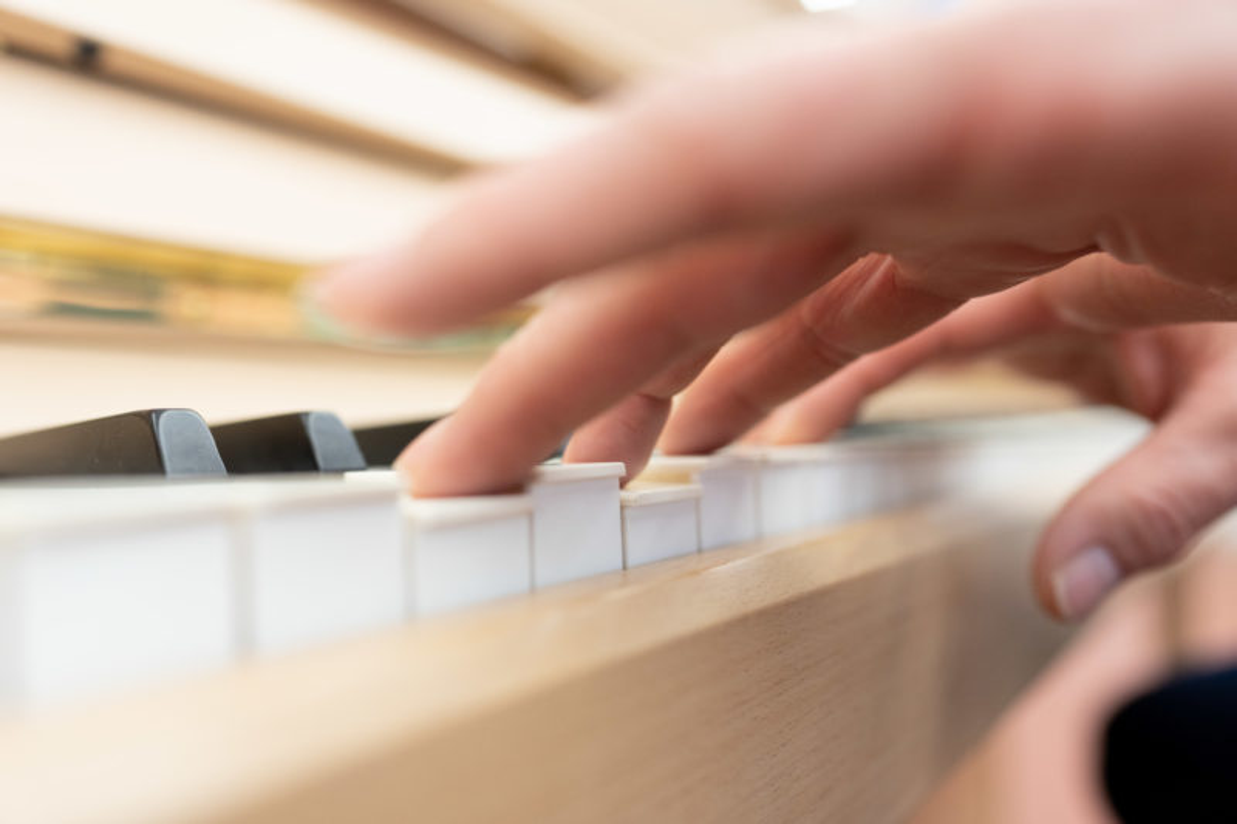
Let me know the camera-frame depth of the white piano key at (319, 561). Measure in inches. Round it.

7

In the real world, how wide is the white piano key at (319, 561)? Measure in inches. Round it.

1

